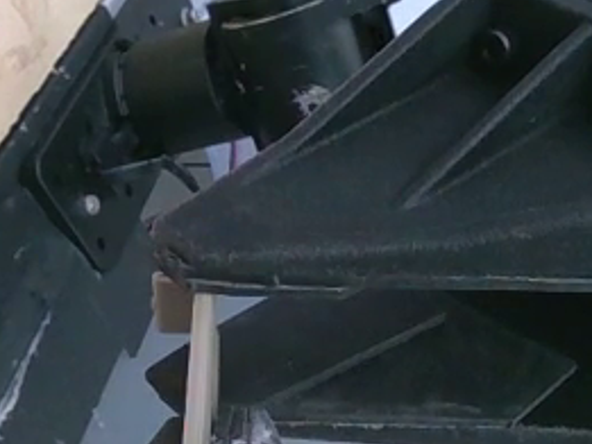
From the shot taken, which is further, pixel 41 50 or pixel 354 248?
pixel 41 50

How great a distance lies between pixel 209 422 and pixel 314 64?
0.317 meters

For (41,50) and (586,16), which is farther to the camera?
(41,50)

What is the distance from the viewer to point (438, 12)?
0.561 ft

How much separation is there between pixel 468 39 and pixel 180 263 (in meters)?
0.067

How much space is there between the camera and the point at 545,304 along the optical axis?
0.580 feet

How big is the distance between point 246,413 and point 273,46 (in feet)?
1.001

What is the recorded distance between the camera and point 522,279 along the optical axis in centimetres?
14.3

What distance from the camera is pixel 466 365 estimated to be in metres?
0.168

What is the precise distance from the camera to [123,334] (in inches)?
18.85

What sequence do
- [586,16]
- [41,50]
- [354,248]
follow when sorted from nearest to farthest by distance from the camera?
1. [354,248]
2. [586,16]
3. [41,50]

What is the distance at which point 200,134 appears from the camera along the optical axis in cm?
47.4

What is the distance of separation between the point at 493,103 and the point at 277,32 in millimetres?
263

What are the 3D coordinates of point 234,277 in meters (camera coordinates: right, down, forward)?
(-0.009, 0.008, 0.142)

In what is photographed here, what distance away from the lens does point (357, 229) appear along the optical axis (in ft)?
0.476

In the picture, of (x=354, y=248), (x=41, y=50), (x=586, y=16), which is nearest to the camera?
(x=354, y=248)

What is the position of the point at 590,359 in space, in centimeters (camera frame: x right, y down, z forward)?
(5.2, 2.4, 17.1)

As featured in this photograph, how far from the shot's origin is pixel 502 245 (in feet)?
0.463

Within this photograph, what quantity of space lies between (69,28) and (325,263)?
0.385 m

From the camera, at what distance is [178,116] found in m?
0.469

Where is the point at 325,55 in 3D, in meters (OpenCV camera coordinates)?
(0.013, -0.072, 0.430)
